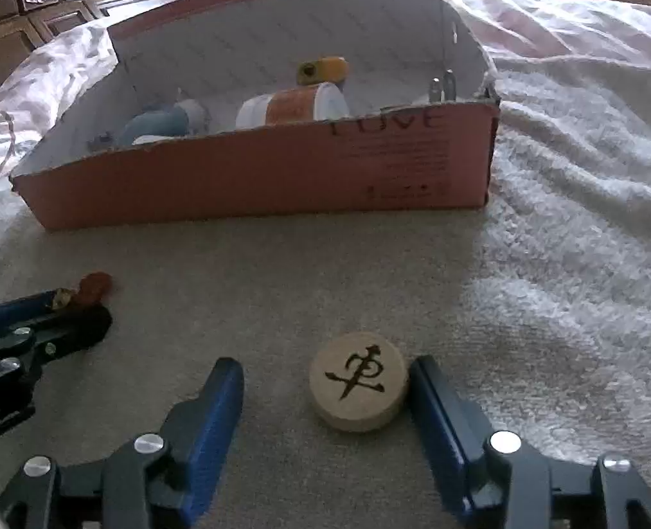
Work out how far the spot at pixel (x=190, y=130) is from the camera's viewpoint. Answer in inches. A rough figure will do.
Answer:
Around 9 inches
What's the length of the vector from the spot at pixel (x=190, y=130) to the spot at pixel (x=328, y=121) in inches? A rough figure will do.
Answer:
Around 5 inches
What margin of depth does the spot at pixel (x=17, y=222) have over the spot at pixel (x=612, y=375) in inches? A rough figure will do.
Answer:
Around 5 inches
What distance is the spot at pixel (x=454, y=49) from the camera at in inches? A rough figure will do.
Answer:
Around 9 inches
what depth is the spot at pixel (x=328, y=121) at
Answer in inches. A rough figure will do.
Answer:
Around 6 inches
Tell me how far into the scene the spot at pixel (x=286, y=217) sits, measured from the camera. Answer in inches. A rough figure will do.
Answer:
Around 7 inches
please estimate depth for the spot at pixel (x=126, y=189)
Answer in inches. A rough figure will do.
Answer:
Around 7 inches
